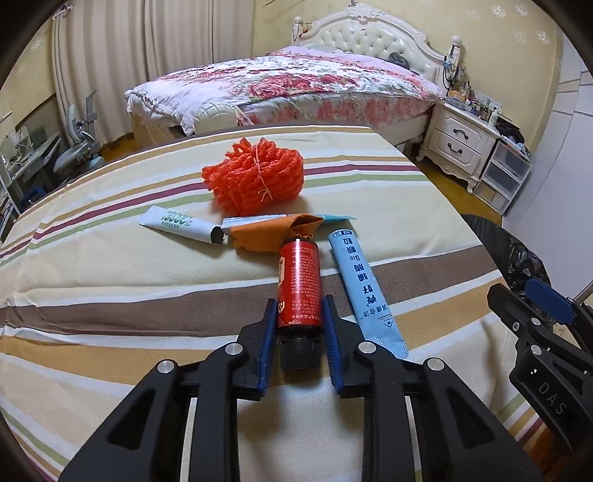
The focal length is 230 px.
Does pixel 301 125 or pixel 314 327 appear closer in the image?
pixel 314 327

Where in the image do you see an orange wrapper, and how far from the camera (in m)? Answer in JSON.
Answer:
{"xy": [274, 233], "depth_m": 0.144}

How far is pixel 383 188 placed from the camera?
0.21 metres

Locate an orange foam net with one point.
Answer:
[256, 178]

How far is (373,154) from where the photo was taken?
254 mm

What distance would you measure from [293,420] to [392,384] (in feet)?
0.20

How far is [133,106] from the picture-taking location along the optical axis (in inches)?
37.48

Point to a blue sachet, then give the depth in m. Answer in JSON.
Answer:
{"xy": [365, 289], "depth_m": 0.128}

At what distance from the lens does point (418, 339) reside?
116mm

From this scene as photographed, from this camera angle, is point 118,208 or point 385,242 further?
point 118,208

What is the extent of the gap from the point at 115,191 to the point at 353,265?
27.7cm

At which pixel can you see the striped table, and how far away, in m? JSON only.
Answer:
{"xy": [111, 281], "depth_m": 0.130}

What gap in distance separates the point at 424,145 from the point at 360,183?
1.72 meters

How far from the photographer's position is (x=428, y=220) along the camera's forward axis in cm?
18.2

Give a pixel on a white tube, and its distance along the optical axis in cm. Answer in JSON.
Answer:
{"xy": [178, 224], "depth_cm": 15.2}

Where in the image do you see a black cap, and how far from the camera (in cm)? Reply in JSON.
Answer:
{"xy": [300, 353], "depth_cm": 10.2}

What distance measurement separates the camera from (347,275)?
0.13 meters

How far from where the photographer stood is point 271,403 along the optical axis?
0.311 feet

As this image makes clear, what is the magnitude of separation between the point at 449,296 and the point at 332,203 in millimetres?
120

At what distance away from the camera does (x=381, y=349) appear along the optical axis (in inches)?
3.01

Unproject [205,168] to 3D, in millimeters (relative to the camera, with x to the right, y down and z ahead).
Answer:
(-78, -67, 168)

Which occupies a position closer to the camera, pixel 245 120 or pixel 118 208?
pixel 118 208

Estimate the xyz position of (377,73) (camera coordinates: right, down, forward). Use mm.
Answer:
(454, -1028, 982)
